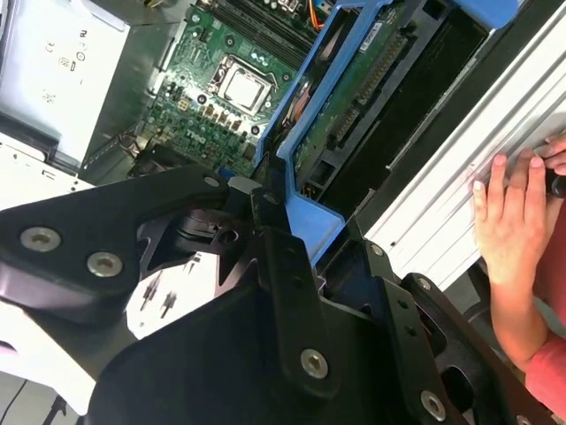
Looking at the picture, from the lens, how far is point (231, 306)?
78 millimetres

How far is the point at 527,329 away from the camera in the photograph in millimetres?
603

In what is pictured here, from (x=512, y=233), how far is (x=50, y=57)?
22.30 inches

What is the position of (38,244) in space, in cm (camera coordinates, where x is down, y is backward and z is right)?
(0.7, -6.5, -4.6)

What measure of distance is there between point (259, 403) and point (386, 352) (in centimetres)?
3.5

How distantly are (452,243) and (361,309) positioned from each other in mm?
509

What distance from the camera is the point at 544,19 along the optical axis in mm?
247

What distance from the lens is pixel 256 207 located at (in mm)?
112

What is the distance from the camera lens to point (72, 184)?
313mm

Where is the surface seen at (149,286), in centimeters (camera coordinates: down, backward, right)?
(12.9, -58.8, -22.2)

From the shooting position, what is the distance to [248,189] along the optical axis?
12.7 centimetres

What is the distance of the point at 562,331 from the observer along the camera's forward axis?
64.7cm

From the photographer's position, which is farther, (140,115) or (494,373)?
(140,115)

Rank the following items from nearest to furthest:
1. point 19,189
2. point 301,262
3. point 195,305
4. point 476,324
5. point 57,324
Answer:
point 57,324
point 301,262
point 19,189
point 195,305
point 476,324

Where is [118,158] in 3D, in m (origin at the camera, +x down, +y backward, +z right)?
(-0.057, -0.382, -0.178)

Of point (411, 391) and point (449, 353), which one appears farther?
point (449, 353)

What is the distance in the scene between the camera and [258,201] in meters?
0.115

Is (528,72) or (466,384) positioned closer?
(466,384)

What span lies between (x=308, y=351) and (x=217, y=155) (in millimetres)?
419

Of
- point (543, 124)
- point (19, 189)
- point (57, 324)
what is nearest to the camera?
point (57, 324)

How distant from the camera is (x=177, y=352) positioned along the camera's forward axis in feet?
0.208

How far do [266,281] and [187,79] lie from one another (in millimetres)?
393
